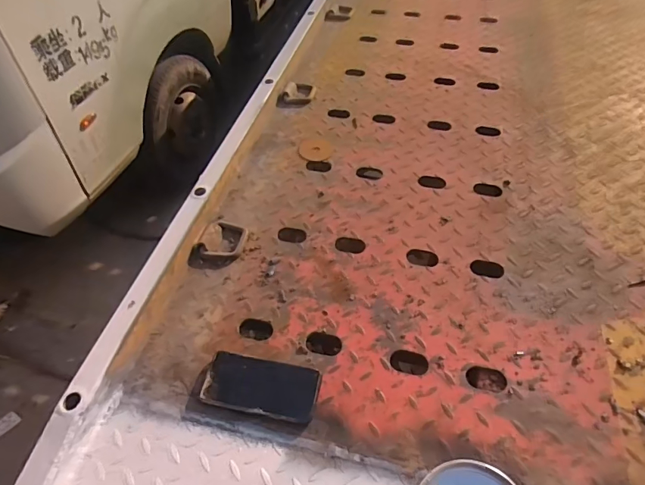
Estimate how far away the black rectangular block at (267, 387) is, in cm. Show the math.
Endpoints: (205, 375), (317, 399)
Physical size: about 16.0 cm
Size in the image = sqrt((317 - 205)^2 + (399 - 375)^2) = 115 px
Focal length: about 430 px
Depth = focal length * physical size / size in the image = 430 * 16.0 / 115 = 59.8 cm
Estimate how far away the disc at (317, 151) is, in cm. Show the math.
Endpoints: (298, 149), (333, 149)
Physical size: about 7.8 cm
Size in the image = 333 - 298 = 35 px
Depth = focal length * physical size / size in the image = 430 * 7.8 / 35 = 95.8 cm
